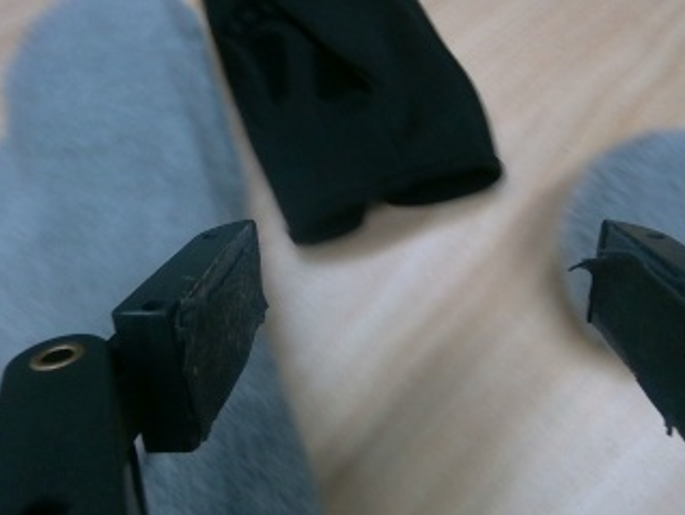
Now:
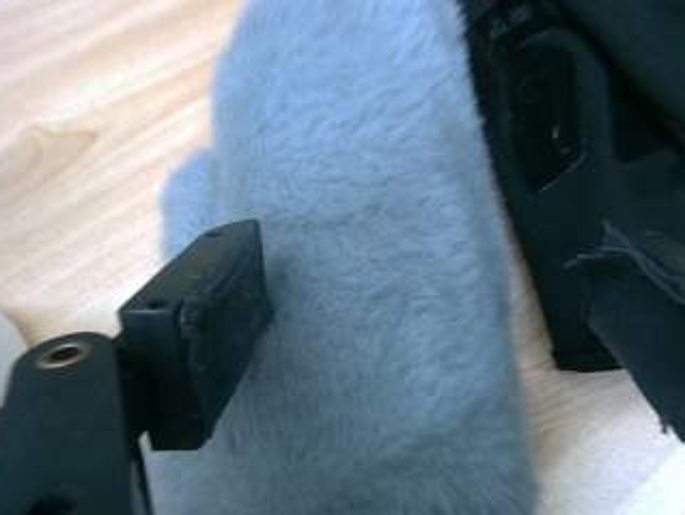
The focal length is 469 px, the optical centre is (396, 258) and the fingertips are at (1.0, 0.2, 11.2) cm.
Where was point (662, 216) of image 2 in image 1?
[352, 129]
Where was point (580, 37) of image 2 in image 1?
[293, 26]
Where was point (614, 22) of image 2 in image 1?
[315, 13]
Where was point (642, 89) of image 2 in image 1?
[336, 53]
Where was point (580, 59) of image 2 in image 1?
[291, 39]
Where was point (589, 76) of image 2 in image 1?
[298, 49]
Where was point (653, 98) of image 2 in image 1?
[344, 57]
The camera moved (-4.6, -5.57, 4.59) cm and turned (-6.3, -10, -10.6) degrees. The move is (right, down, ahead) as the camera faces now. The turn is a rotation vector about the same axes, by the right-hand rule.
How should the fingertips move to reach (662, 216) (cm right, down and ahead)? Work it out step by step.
Match in image 1: (352, 129)
Lens distortion: small
With the camera's turn undone = (352, 129) rotated by (6.3, 10, 10.6) degrees = (464, 73)
Shift in x = 464 - 662 = -198 px
Pixels from centre = 464 - 396 = 68 px
Depth = (focal length · move right - pixels from centre · move ahead) / shift = (469 · (-4.6) - 68 · 4.59) / (-198) = (-2157.4 - 312.12) / (-198) = -2469.52 / (-198) = 12.5 cm
Right of the camera = (x - centre x) · depth / focal length = (662 - 396) · 12.5 / 469 = 7.1 cm
Down from the camera = (y - centre y) · depth / focal length = (216 - 258) · 12.5 / 469 = -1.1 cm
From the fingertips = (right, down, depth) - fingertips = (7.1, -1.1, 12.5) - (1.0, 0.2, 11.2) = (6.1, -1.3, 1.3) cm
Between the fingers? no
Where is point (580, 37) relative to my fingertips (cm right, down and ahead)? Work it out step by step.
Match in image 1: (293, 26)
Lens distortion: small
With the camera's turn undone = (293, 26) rotated by (6.3, 10, 10.6) degrees = (423, -46)
Shift in x = 423 - 580 = -157 px
Pixels from centre = 423 - 396 = 27 px
Depth = (focal length · move right - pixels from centre · move ahead) / shift = (469 · (-4.6) - 27 · 4.59) / (-157) = (-2157.4 - 123.93) / (-157) = -2281.33 / (-157) = 14.5 cm
Right of the camera = (x - centre x) · depth / focal length = (580 - 396) · 14.5 / 469 = 5.7 cm
Down from the camera = (y - centre y) · depth / focal length = (37 - 258) · 14.5 / 469 = -6.8 cm
From the fingertips = (right, down, depth) - fingertips = (5.7, -6.8, 14.5) - (1.0, 0.2, 11.2) = (4.7, -7.0, 3.3) cm
Between the fingers? no
